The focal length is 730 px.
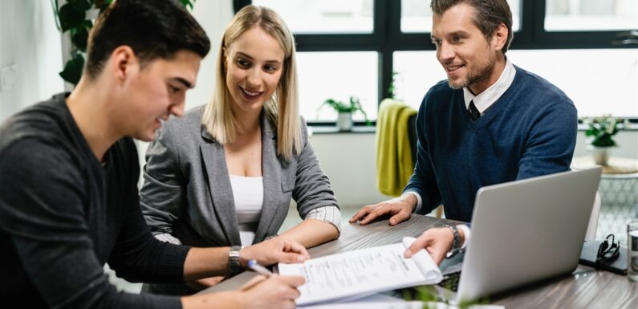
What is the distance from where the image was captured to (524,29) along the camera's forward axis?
4.68 meters

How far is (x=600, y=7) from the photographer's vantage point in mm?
4781

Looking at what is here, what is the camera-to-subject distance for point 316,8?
472 cm

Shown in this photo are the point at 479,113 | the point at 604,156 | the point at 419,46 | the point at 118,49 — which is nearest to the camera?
the point at 118,49

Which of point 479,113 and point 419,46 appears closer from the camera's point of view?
point 479,113

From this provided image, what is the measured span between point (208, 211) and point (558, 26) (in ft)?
12.0

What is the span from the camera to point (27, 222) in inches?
42.7

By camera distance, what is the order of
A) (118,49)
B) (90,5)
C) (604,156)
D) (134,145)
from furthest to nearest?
(604,156) > (90,5) > (134,145) > (118,49)

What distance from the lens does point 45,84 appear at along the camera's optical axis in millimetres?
3223

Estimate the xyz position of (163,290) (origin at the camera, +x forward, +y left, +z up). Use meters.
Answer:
(1.77, 0.38, -0.33)

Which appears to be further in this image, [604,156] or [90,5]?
[604,156]

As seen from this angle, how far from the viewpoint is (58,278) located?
3.64ft

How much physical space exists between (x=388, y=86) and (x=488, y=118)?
9.20 feet

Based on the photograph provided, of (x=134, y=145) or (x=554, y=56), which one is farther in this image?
(x=554, y=56)

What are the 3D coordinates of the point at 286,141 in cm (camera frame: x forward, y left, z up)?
(186, 8, 3)

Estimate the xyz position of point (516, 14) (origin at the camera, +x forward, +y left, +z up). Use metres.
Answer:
(4.74, -1.29, 0.92)

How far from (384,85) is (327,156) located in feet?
1.95

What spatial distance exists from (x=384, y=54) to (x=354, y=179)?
0.83 meters

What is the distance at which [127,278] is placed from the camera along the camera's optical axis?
5.11 feet

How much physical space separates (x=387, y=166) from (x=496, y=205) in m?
2.53

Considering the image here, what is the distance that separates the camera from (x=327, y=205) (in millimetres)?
1844

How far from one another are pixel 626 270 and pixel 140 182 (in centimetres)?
319

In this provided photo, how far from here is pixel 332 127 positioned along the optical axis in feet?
15.9
